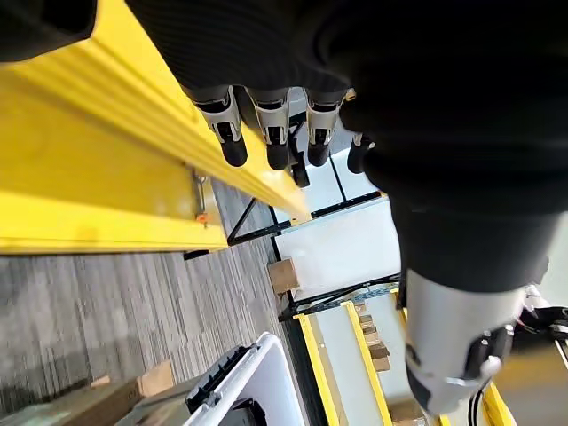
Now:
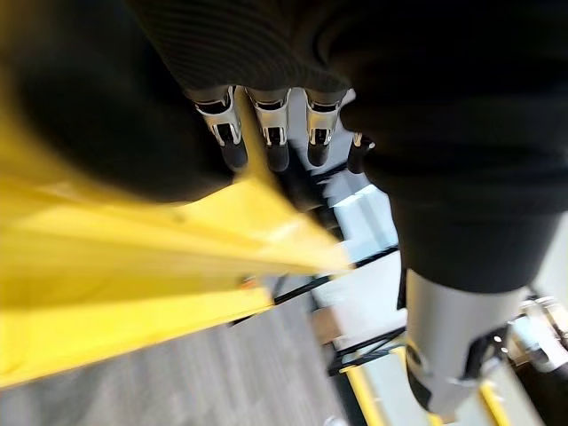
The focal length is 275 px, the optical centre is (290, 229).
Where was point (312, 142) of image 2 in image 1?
on the gripper
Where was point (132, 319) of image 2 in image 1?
[68, 213]
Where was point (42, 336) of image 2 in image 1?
out of view
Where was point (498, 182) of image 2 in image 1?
on the gripper
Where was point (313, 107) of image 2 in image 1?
on the gripper
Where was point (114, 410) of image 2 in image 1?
[49, 310]
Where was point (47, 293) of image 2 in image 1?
out of view
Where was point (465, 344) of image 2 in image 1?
on the gripper
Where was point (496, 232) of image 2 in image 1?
on the gripper
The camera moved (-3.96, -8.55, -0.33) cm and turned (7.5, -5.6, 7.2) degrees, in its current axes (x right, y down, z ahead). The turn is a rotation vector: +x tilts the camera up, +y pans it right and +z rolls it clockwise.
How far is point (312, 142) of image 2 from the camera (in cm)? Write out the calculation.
Match in image 1: it moves with the camera, so can't triangulate
Depth by eye ≈ 16.0 cm
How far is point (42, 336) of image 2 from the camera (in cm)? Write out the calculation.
Match in image 1: out of view, so can't triangulate
Depth by eye ≈ 38.8 cm
